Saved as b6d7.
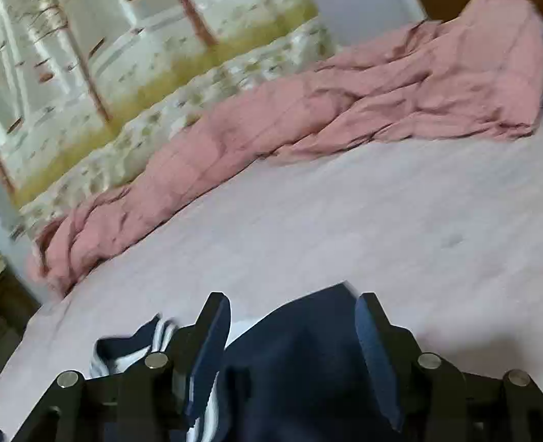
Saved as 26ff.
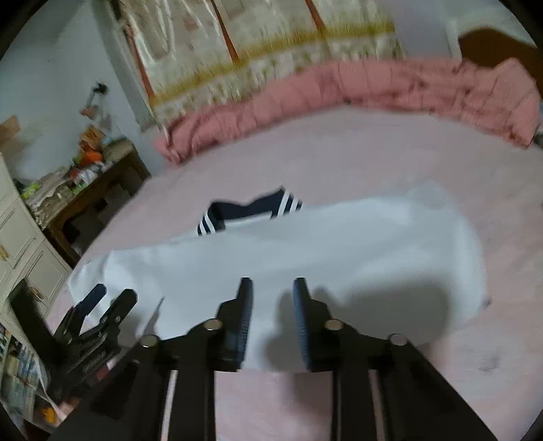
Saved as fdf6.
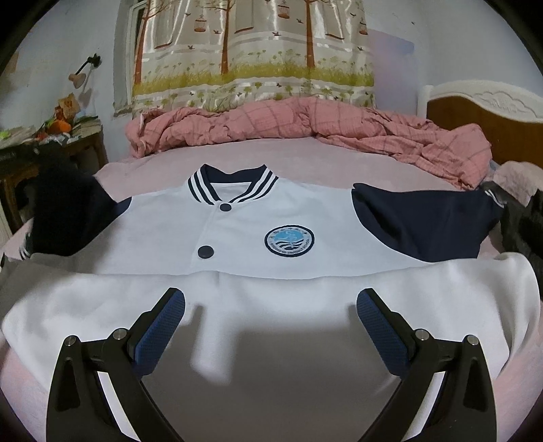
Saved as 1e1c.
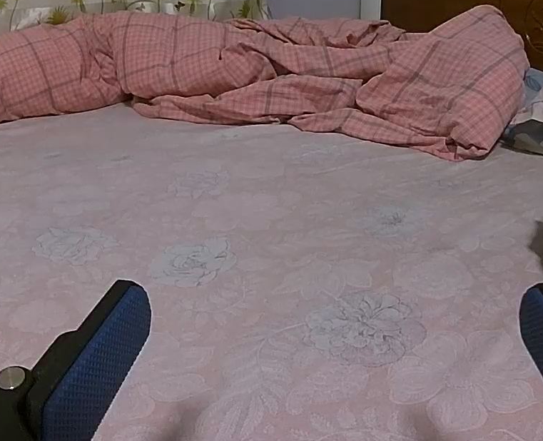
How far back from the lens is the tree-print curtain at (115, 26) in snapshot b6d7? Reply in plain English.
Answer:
Somewhere near 88.0 cm.
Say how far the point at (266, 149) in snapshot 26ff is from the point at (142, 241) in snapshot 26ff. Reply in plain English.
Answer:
About 43.3 cm.
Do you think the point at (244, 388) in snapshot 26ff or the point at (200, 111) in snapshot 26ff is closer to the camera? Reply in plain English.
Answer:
Should be the point at (244, 388) in snapshot 26ff.
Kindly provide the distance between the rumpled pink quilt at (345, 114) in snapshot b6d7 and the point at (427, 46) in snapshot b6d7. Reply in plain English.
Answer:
Straight line: 23.8 cm.
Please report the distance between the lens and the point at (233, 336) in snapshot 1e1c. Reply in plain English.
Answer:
It's roughly 27.0 cm from the lens.
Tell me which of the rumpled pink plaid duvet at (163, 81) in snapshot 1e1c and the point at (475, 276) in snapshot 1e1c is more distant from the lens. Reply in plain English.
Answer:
The rumpled pink plaid duvet at (163, 81) in snapshot 1e1c.
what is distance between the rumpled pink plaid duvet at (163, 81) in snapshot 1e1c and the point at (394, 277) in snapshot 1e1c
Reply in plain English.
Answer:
approx 65.6 cm
